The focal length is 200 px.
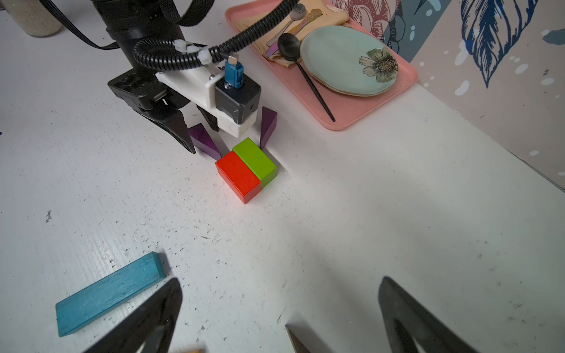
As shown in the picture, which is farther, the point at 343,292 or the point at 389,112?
the point at 389,112

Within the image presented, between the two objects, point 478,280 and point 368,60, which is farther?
point 368,60

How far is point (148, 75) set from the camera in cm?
19.3

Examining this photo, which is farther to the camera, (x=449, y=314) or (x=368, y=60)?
(x=368, y=60)

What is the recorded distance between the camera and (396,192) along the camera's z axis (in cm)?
30.1

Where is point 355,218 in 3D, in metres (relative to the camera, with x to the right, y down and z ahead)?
(0.103, 0.057, 0.276)

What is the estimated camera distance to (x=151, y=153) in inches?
11.31

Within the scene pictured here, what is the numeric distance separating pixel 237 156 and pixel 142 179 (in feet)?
0.436

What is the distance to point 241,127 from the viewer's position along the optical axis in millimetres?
189

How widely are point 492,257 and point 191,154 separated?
445 millimetres

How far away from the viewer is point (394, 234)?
0.272 metres

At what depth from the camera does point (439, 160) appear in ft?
1.106

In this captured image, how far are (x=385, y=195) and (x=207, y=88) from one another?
0.271m

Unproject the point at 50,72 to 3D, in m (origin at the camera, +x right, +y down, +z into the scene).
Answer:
(-0.389, -0.160, 0.333)

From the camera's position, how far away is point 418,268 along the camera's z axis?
10.05 inches

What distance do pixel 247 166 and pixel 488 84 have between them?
18.37 inches

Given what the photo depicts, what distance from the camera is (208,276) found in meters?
0.227

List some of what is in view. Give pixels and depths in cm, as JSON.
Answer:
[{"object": "brown wedge", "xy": [298, 339], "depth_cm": 20.9}, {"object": "pink tray", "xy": [345, 119], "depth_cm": 35.0}]
